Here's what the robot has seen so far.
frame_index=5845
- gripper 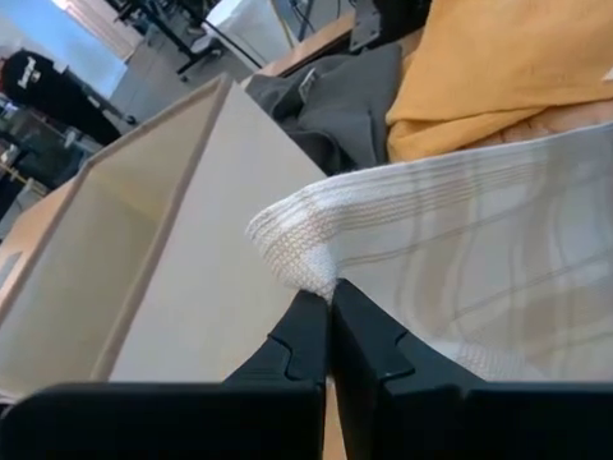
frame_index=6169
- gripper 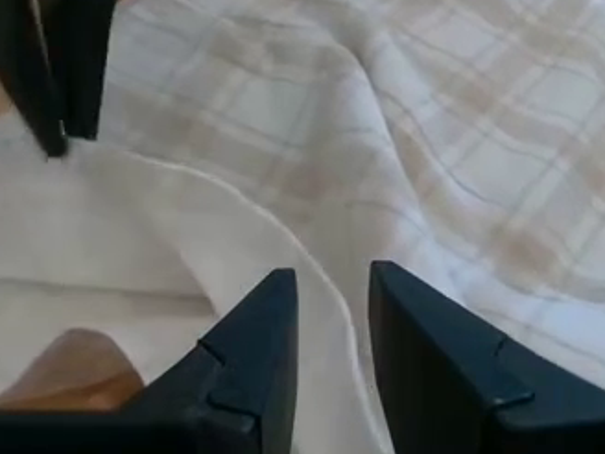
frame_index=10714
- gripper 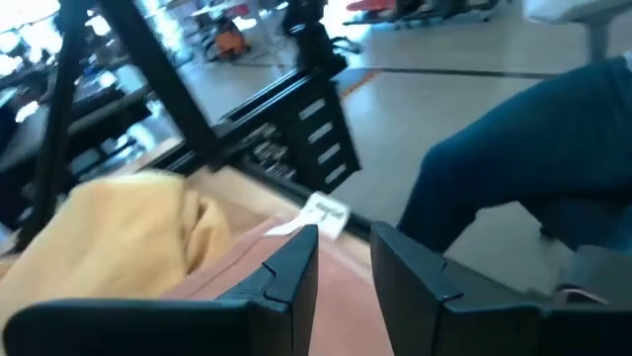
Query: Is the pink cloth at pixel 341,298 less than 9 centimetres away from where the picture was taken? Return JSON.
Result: {"estimate": false}
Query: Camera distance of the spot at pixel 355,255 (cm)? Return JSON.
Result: {"estimate_cm": 23.0}
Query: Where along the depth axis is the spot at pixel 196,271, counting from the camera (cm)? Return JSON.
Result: {"estimate_cm": 25.2}
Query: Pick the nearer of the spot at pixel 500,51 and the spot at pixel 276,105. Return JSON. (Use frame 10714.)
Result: {"estimate": "spot at pixel 276,105"}
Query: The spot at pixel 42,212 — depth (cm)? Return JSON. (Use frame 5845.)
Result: {"estimate_cm": 176.3}
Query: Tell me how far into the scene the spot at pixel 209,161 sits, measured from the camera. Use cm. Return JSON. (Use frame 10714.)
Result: {"estimate_cm": 41.8}
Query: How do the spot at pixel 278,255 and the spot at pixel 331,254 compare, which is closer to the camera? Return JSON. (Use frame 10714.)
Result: {"estimate": "spot at pixel 278,255"}
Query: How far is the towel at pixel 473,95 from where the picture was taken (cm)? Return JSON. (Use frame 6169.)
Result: {"estimate_cm": 33.7}
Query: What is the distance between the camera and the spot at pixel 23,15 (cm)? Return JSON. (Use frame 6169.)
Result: {"estimate_cm": 16.4}
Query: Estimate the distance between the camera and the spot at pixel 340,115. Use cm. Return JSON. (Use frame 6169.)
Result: {"estimate_cm": 28.5}
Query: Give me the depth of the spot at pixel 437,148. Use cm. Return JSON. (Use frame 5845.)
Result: {"estimate_cm": 42.8}
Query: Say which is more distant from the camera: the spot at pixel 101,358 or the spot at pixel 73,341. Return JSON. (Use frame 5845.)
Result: {"estimate": "spot at pixel 73,341"}
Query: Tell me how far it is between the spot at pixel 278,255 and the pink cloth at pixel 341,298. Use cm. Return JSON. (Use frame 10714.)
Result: {"estimate_cm": 14.6}
